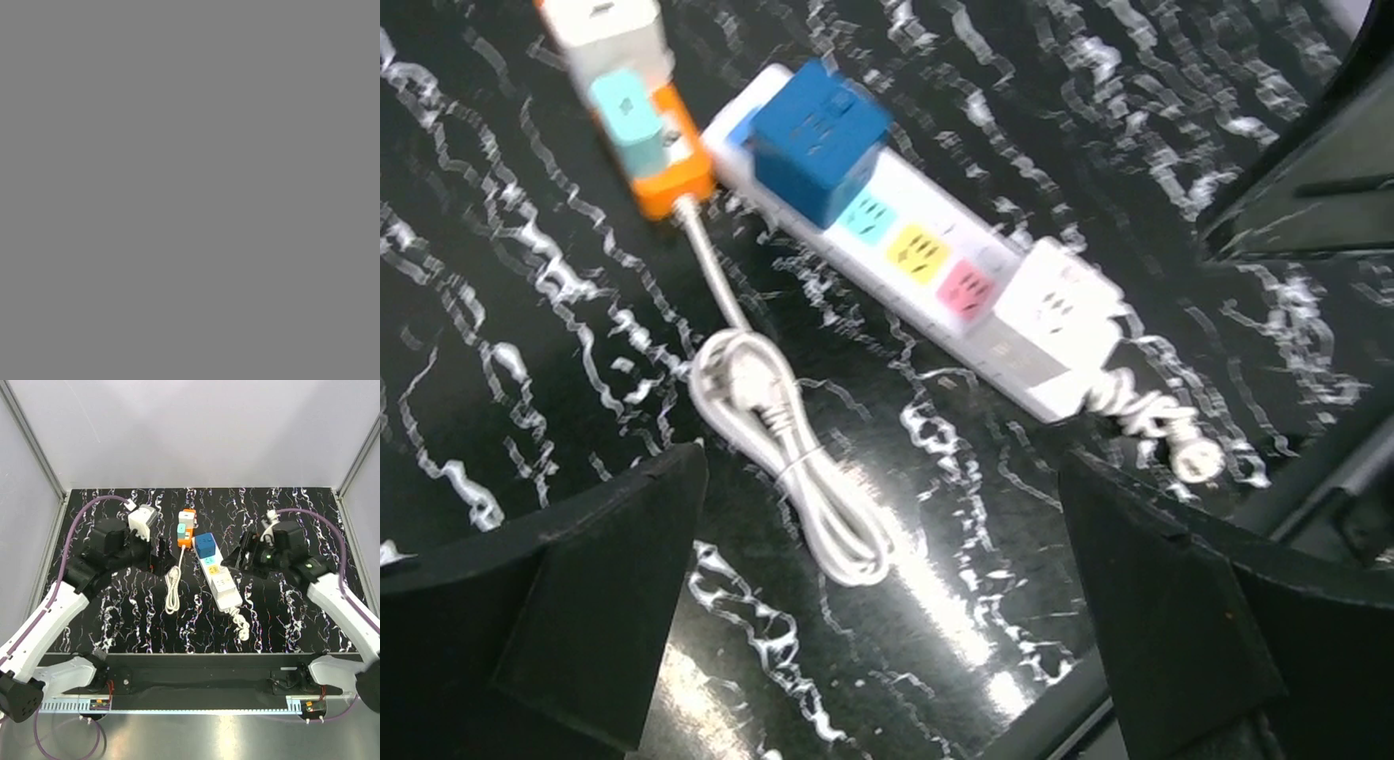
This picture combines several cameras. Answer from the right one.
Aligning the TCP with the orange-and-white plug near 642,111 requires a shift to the left.
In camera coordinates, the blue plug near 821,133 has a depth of 34.0 centimeters.
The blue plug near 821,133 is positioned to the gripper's left.
